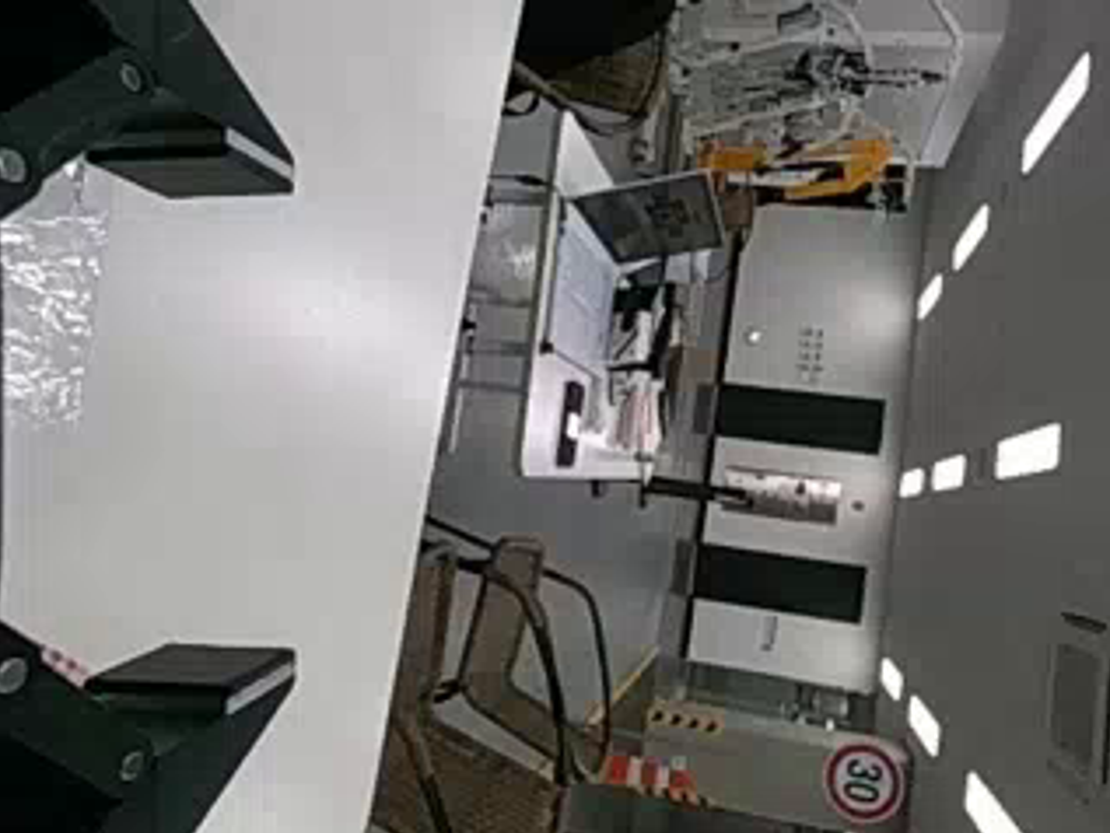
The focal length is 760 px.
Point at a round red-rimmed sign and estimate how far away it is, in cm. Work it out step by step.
Position in the image: (859, 775)
Edges: (828, 782), (905, 782)
Apparent size = 905 - 828 = 77 px
Physical size ≈ 44.0 cm
Distance = focal length × physical size / apparent size = 760 × 44.0 / 77 = 434.3 cm
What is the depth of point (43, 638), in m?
0.32
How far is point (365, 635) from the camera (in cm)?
56.6
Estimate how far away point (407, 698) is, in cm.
153.6
